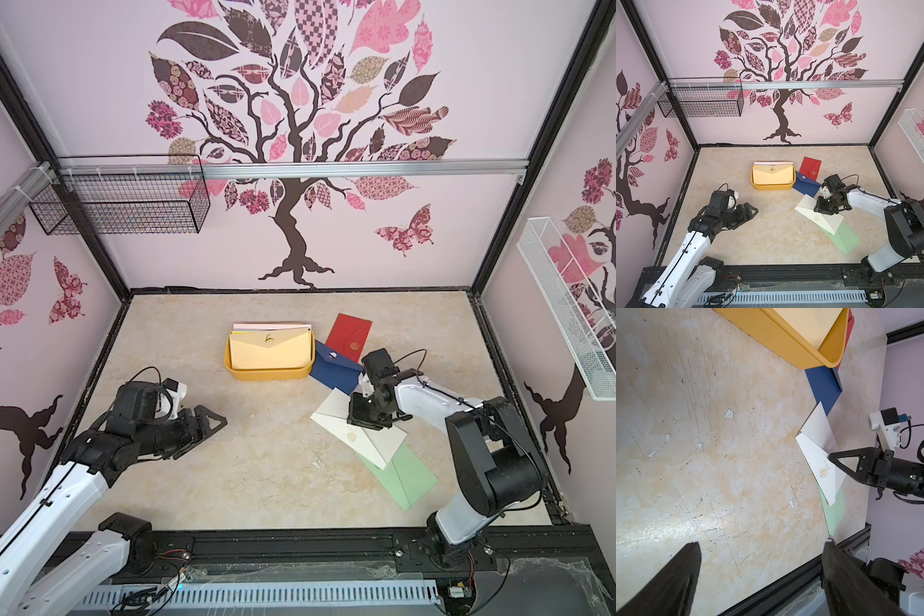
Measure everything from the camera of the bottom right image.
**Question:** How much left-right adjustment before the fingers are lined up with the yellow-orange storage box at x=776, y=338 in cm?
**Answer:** Probably 2.4 cm to the right.

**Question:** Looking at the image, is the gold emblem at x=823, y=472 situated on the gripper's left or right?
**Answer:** right

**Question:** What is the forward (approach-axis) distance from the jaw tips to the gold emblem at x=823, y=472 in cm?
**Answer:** Approximately 28.9 cm.

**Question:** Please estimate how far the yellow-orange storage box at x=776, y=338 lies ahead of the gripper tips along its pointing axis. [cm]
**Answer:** That'd be 19.9 cm.

